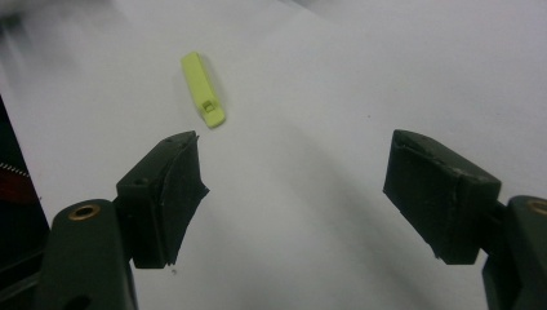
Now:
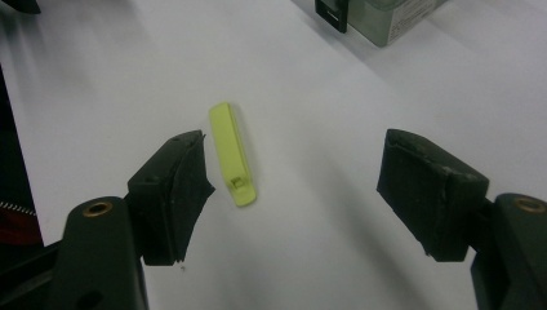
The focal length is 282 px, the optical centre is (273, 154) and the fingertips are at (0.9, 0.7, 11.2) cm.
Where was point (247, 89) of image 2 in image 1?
[213, 43]
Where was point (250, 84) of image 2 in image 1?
[216, 39]
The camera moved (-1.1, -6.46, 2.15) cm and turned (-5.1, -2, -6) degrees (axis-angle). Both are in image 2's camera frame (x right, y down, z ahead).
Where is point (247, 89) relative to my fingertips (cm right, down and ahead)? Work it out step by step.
Same point in image 1: (213, 43)
Lens distortion: small
Without the rotation = (213, 43) rotated by (5.1, 2, 6) degrees = (235, 8)
Parallax in y = 8 - 89 = -81 px
Pixels from centre = 8 - 154 = -146 px
Depth = (focal length × move down - pixels from centre × move ahead) / parallax = (282 × (-6.46) - (-146) × 2.15) / (-81) = (-1821.72 - (-313.9)) / (-81) = -1507.82 / (-81) = 18.6 cm
Right of the camera = (x - centre x) × depth / focal length = (247 - 273) × 18.6 / 282 = -1.7 cm
Down from the camera = (y - centre y) × depth / focal length = (89 - 154) × 18.6 / 282 = -4.3 cm
Offset = (right, down, depth) - fingertips = (-1.7, -4.3, 18.6) - (0.9, 0.7, 11.2) = (-2.6, -5.0, 7.4) cm
Is that point where the fingertips would close? no
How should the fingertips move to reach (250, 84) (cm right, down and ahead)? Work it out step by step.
Same point in image 1: (216, 39)
Lens distortion: small
Without the rotation = (216, 39) rotated by (5.1, 2, 6) degrees = (238, 4)
Parallax in y = 4 - 84 = -80 px
Pixels from centre = 4 - 154 = -150 px
Depth = (focal length × move down - pixels from centre × move ahead) / parallax = (282 × (-6.46) - (-150) × 2.15) / (-80) = (-1821.72 - (-322.5)) / (-80) = -1499.22 / (-80) = 18.7 cm
Right of the camera = (x - centre x) × depth / focal length = (250 - 273) × 18.7 / 282 = -1.5 cm
Down from the camera = (y - centre y) × depth / focal length = (84 - 154) × 18.7 / 282 = -4.6 cm
Offset = (right, down, depth) - fingertips = (-1.5, -4.6, 18.7) - (0.9, 0.7, 11.2) = (-2.4, -5.3, 7.5) cm
Is that point where the fingertips would close? no
